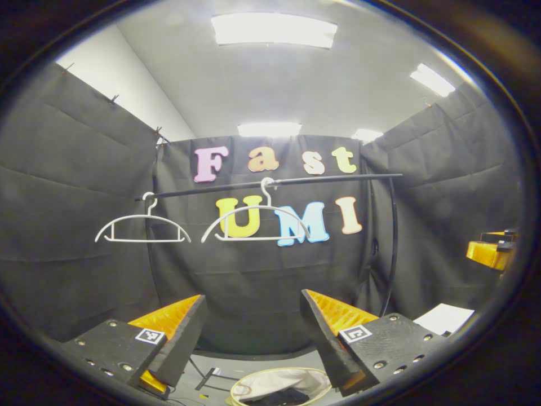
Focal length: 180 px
**The black rail at x=275, y=182 and the surface at x=269, y=99: which of them is farther from the lens? Answer in JSON.**
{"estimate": "surface at x=269, y=99"}

**The surface at x=187, y=181 and the surface at x=366, y=225: which of them is farther from the lens? Answer in JSON.**
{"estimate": "surface at x=187, y=181"}

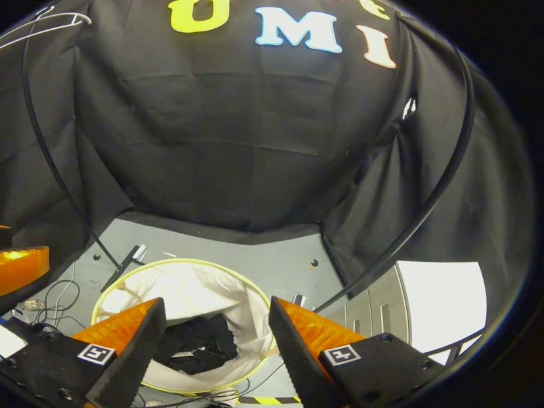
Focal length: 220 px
**The surface at x=145, y=345 and the surface at x=252, y=125: which of them is farther from the lens? Answer in JSON.**
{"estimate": "surface at x=252, y=125"}

**The surface at x=332, y=342 and the surface at x=321, y=239: which of them is farther from the lens? Answer in JSON.**
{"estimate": "surface at x=321, y=239"}

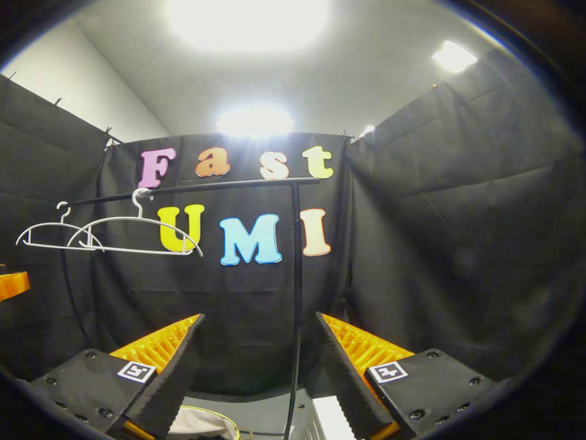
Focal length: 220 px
**The surface at x=122, y=113 and the surface at x=117, y=140: which of them is farther from the lens? Answer in JSON.**
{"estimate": "surface at x=122, y=113"}

**The surface at x=223, y=330 and the surface at x=164, y=144: which of them is farther from the lens? Answer in JSON.**
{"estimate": "surface at x=164, y=144"}

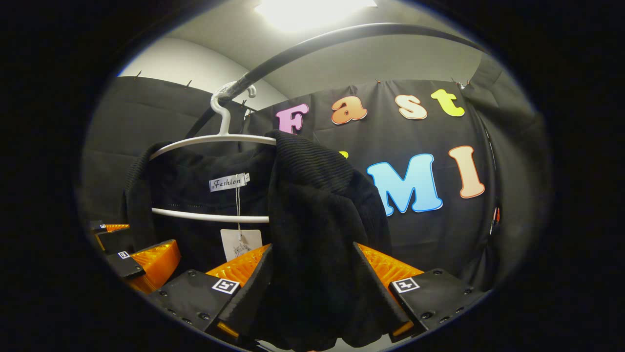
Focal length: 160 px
**The surface at x=326, y=137 and the black garment at x=317, y=230: which of them is farther from the lens? Answer in JSON.**
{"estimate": "surface at x=326, y=137"}

**The surface at x=446, y=155 and the surface at x=288, y=253: which of them is farther from the lens? Answer in JSON.**
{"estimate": "surface at x=446, y=155"}

